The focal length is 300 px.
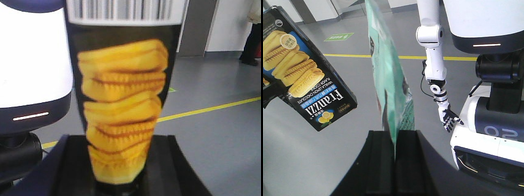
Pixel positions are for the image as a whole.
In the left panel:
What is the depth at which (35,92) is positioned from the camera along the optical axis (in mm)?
600

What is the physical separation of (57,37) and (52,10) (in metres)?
0.05

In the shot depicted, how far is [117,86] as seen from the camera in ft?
0.25

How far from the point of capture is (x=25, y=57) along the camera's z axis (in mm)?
559

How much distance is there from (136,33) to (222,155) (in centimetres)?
228.1

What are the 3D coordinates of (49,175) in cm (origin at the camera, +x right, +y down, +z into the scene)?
(-2.3, 2.2, 8.8)

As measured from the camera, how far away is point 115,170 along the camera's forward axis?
0.09 metres

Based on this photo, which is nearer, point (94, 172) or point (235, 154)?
point (94, 172)

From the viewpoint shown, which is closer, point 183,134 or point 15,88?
point 15,88

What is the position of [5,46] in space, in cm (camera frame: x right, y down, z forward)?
(-22.3, -9.2, 53.0)

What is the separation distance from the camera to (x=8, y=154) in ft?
2.27

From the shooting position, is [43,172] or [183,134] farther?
[183,134]

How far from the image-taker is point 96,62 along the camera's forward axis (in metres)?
0.07

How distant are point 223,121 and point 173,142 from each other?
2.82 meters

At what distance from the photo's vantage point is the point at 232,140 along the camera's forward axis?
8.093ft

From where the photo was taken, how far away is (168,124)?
2.59m

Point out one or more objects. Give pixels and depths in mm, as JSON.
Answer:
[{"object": "carton", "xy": [123, 93], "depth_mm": 78}]
